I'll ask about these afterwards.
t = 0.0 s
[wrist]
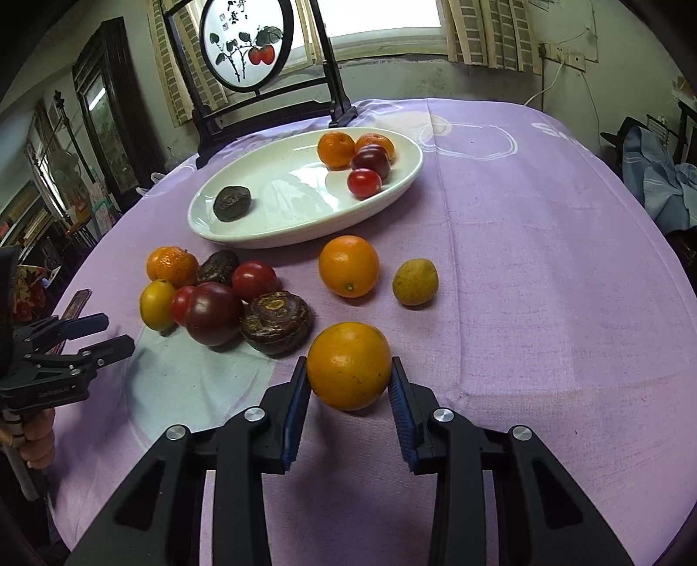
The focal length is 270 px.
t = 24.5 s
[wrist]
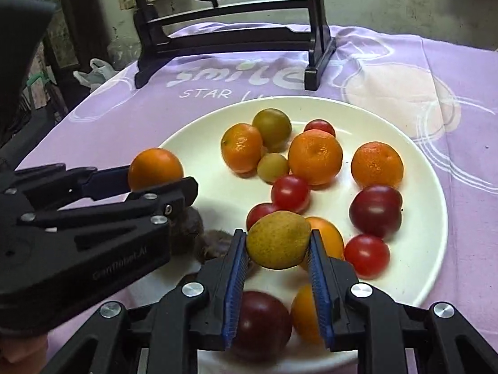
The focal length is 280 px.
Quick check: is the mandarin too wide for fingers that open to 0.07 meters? no
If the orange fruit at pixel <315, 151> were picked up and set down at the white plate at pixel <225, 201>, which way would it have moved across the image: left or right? left
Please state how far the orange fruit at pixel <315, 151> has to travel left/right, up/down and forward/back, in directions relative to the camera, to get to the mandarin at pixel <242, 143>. left by 0.059 meters, then up by 0.008 meters, then forward by 0.017 meters
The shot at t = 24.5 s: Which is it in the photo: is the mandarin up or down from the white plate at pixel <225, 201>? up
